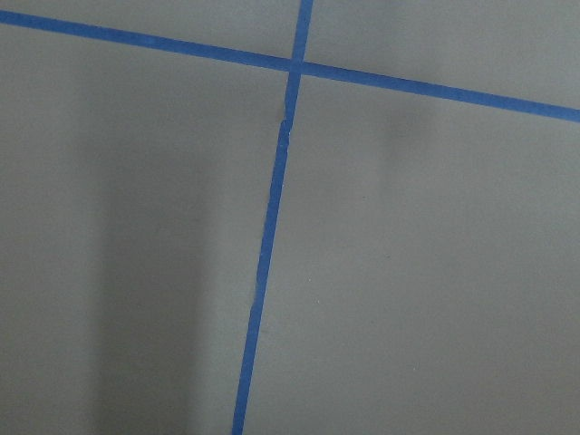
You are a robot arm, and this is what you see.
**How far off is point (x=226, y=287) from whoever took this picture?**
35.9 cm

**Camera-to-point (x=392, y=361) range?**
36.9 cm

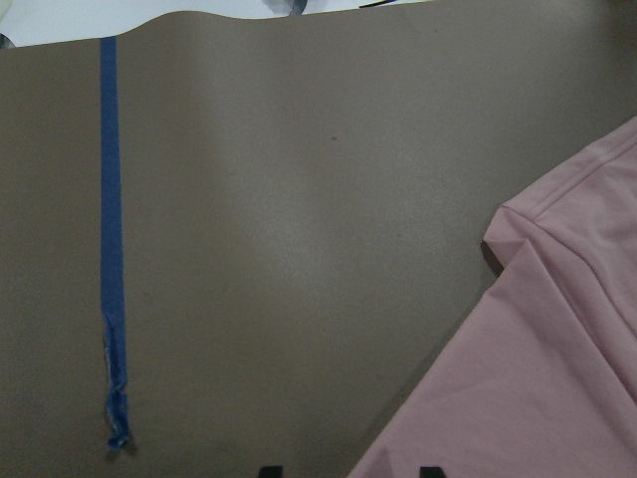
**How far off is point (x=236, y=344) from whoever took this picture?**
19.7 cm

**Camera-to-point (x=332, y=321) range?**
20.5 cm

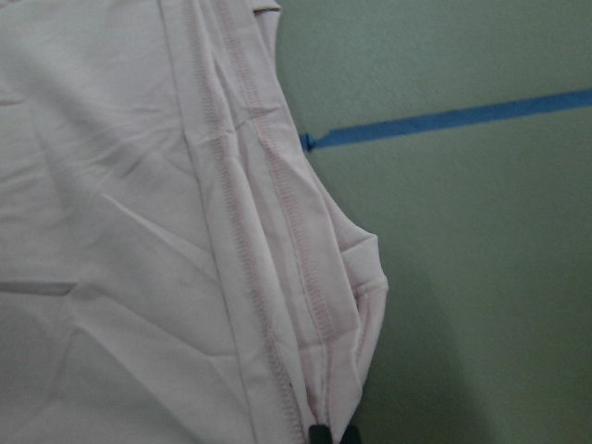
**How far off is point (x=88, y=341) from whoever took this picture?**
19.7 cm

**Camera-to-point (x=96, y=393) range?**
19.0 cm

